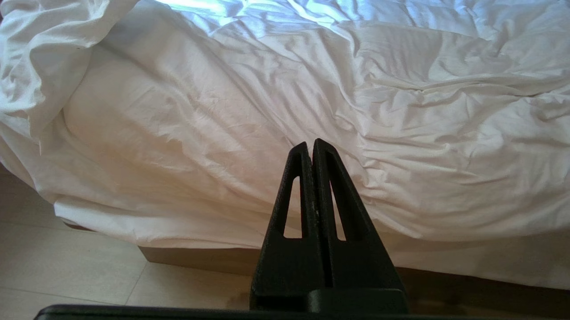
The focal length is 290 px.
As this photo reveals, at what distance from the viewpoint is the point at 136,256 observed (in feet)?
2.89

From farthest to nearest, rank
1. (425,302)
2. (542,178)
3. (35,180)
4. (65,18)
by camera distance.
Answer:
1. (425,302)
2. (35,180)
3. (65,18)
4. (542,178)

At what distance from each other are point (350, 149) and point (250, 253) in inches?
17.25

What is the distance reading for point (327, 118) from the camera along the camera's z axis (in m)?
0.42

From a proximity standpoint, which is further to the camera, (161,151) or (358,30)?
(358,30)

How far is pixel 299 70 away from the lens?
1.541 ft

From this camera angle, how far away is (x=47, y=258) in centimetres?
89.0

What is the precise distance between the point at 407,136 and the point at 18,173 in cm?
75.7

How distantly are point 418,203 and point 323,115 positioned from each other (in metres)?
0.17

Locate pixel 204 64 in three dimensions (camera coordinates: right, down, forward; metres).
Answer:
(-0.119, -0.152, 0.437)

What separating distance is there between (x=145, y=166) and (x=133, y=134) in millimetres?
50

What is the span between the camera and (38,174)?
57.1cm

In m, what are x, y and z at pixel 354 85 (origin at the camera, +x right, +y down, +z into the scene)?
(0.112, -0.127, 0.463)

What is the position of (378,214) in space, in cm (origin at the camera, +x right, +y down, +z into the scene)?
(13.1, 6.7, 40.4)

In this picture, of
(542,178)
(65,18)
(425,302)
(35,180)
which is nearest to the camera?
(542,178)

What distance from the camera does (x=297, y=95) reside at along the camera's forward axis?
1.432 feet

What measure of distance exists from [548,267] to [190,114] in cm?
62.2

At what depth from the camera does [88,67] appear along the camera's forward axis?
44.2 cm

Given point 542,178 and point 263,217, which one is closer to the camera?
point 542,178

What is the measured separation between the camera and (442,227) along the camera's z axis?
0.38 m

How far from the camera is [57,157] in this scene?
18.33 inches

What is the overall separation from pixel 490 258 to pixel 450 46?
0.41 m

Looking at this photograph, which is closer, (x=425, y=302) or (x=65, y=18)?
(x=65, y=18)
